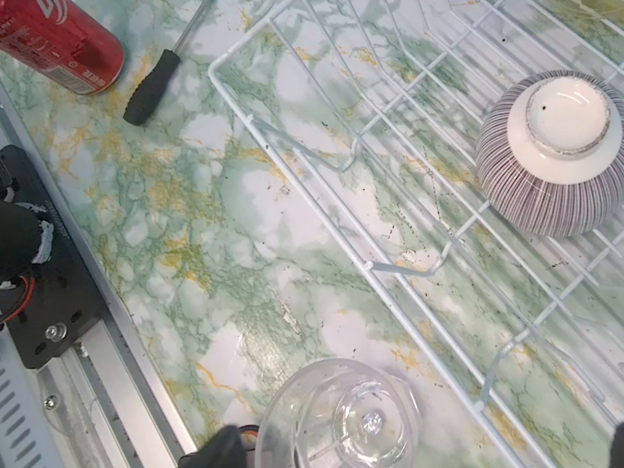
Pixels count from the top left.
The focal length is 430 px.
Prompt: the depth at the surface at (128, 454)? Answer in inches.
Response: approx. 15.2 in

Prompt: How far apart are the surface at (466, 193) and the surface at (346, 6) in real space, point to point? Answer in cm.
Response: approx. 21.4 cm

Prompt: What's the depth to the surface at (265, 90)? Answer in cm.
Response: approx. 41.6 cm

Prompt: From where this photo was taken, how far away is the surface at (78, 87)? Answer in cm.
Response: approx. 46.6 cm

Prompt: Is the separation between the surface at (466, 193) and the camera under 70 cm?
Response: yes

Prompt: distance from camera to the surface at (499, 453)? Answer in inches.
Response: approx. 10.8 in

